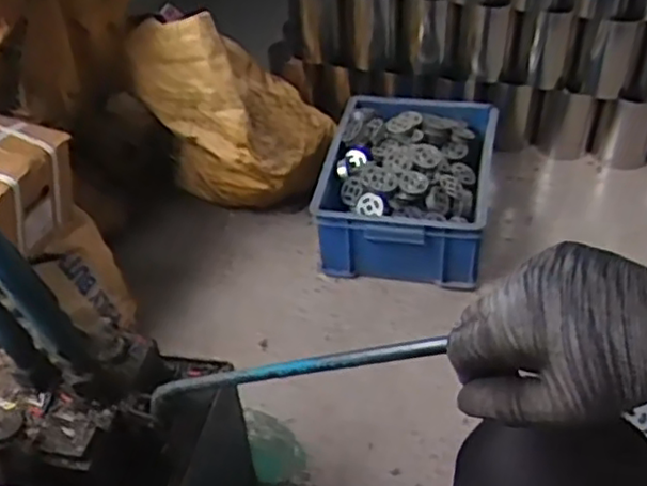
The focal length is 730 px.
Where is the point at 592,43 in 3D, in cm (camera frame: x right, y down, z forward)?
(58.4, -43.4, 158.5)

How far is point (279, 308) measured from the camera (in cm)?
131.7

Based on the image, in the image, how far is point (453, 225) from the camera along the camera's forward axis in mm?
1263

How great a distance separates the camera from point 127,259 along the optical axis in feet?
4.22

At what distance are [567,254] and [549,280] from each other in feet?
0.10

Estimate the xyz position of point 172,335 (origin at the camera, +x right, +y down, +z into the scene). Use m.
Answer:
(-0.251, 0.155, 1.225)

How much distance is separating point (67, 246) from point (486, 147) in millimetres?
855

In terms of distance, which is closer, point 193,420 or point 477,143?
point 193,420

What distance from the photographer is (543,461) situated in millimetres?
467

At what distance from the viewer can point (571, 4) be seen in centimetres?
147.2

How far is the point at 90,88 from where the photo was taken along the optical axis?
131.3cm

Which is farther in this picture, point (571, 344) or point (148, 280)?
point (148, 280)

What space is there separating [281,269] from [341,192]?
0.19 meters

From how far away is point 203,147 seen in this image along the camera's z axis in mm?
1387

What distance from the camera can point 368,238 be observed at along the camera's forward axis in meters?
1.28

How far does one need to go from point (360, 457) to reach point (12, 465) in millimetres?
546

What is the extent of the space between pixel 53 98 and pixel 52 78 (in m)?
0.03

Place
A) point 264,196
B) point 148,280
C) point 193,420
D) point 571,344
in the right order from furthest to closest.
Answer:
point 264,196, point 148,280, point 193,420, point 571,344

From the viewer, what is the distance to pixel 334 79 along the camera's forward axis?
1.71 m

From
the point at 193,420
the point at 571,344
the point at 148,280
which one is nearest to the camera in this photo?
the point at 571,344

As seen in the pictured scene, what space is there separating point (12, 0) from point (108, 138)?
41.4 centimetres

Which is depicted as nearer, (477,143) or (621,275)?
(621,275)

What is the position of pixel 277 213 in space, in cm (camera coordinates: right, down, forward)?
(-9.6, -6.1, 152.3)
